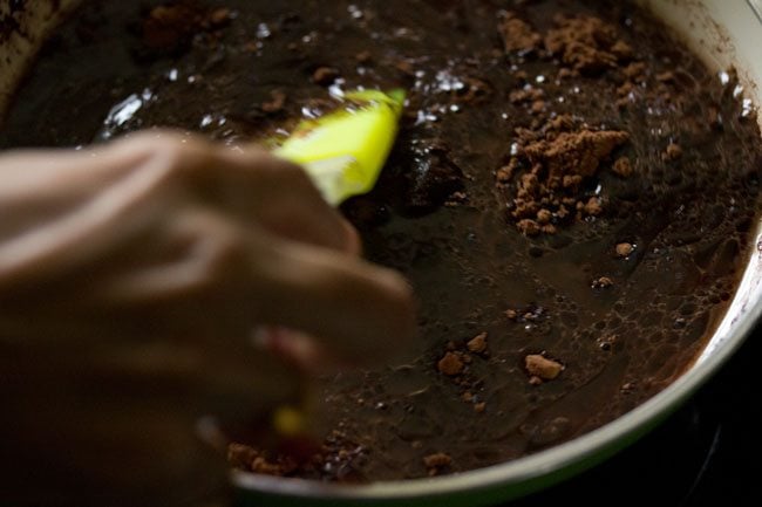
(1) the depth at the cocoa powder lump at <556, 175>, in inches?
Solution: I'd say 19.7 in.
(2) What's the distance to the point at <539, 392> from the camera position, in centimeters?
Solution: 45.4 cm.
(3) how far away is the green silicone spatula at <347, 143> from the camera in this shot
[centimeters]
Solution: About 50.2 cm.
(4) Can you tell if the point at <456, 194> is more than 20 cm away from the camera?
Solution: Yes.
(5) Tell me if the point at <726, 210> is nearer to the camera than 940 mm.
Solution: Yes.
